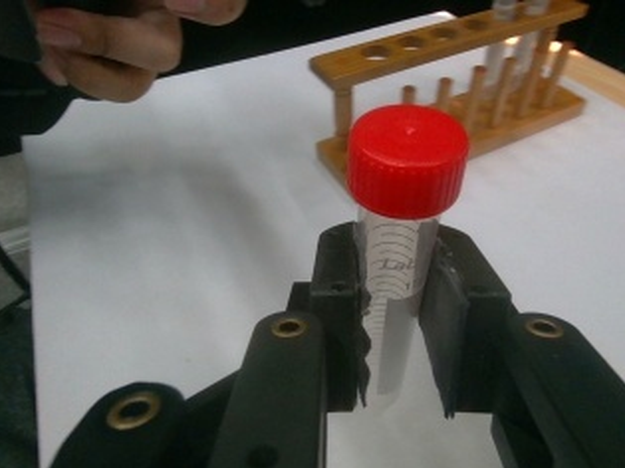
Question: From the camera's own point of view, is the wooden tube rack at <502, 114> toward its left or right? Answer in JSON.
Answer: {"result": "right"}

Question: If a spotlight crossed the photo starting at the right edge, would it light the wooden tube rack at <502, 114> before or after lighting the centre? Answer in JSON.
Answer: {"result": "before"}

